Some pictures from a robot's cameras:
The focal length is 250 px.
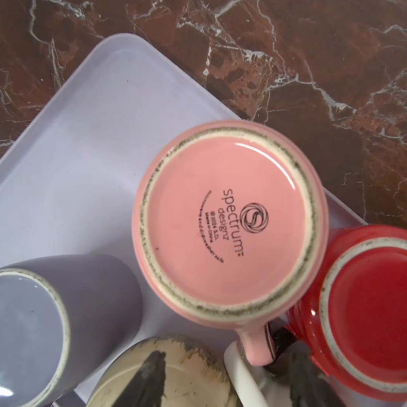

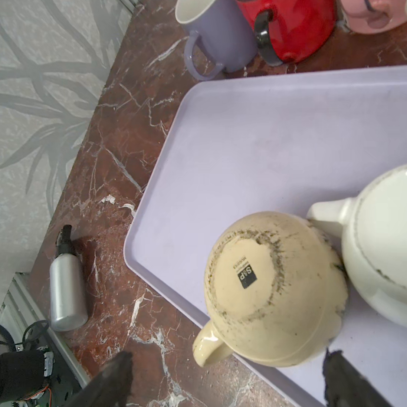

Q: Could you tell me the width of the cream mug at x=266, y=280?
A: Best guess: 9.0 cm.
